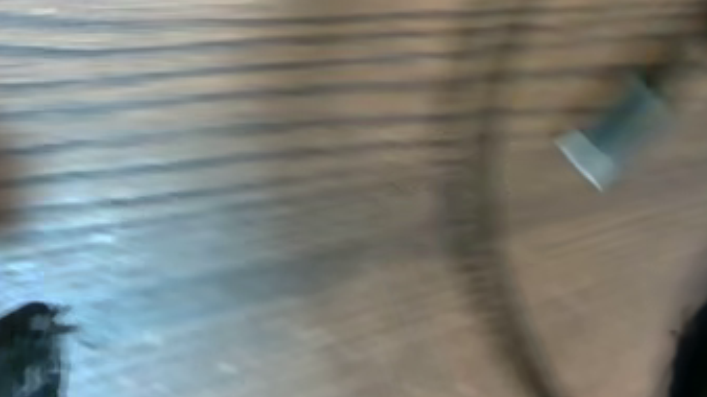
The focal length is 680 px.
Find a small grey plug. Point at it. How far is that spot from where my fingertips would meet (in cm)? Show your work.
Where the fingertips would meet: at (374, 345), depth ≈ 9.5 cm
Small grey plug: at (609, 136), depth ≈ 17.9 cm
Ahead = object depth - fingertip depth = 17.9 - 9.5 = 8.4 cm
Right of the fingertips ≈ 6.1 cm
Down from the fingertips ≈ -2.5 cm
Total distance = √(ahead² + right² + down²) = √(8.4² + 6.1² + (-2.5)²) = 10.7 cm
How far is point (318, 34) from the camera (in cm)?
12.2
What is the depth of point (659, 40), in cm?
17.5
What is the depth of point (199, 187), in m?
0.121
